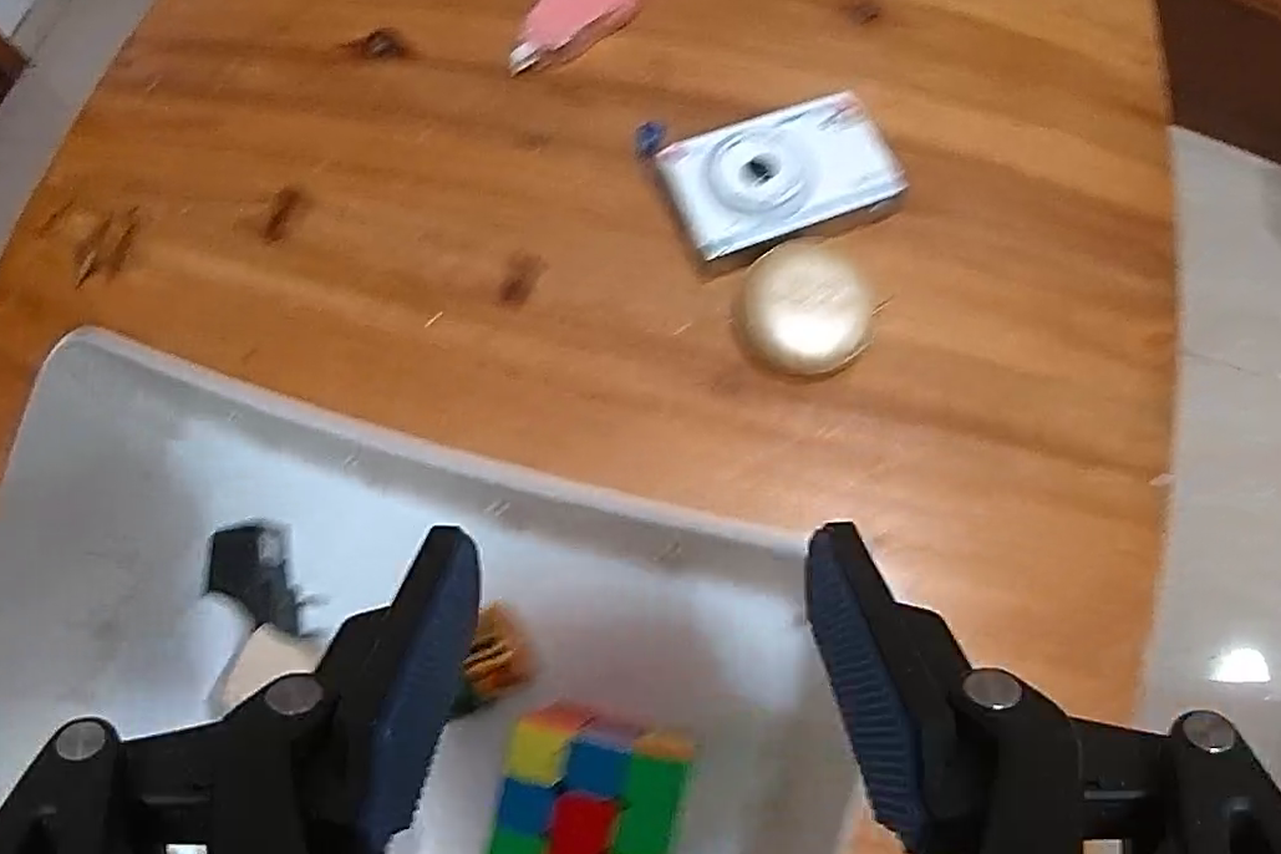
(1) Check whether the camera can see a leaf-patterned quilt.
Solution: no
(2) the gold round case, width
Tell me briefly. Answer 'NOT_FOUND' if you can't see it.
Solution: Around 53 mm, I'd say.
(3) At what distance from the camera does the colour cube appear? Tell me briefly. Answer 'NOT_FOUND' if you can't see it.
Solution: Roughly 188 mm from the viewpoint.
